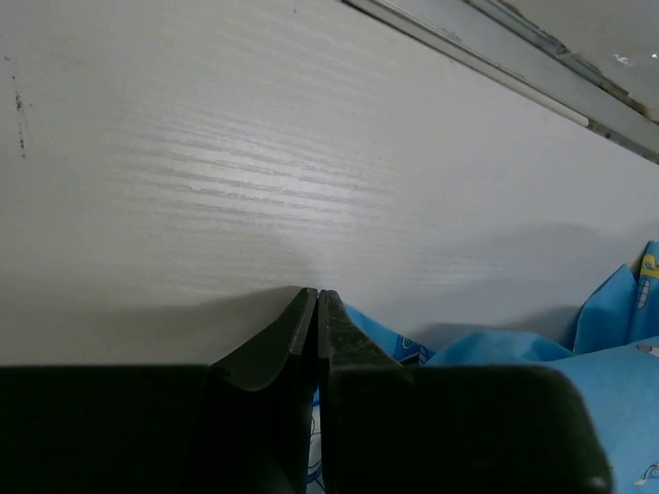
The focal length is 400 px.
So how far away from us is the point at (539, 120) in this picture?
8.2 inches
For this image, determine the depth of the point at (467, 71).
7.1 inches
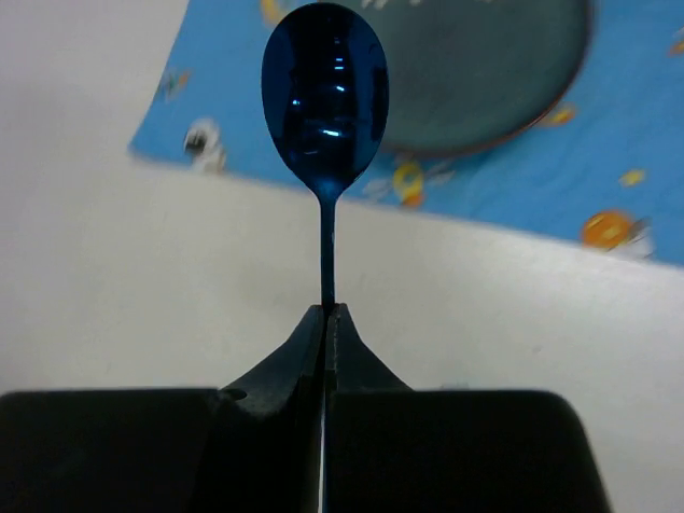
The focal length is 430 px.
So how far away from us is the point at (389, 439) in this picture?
1.2 inches
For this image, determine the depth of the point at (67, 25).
18.4 inches
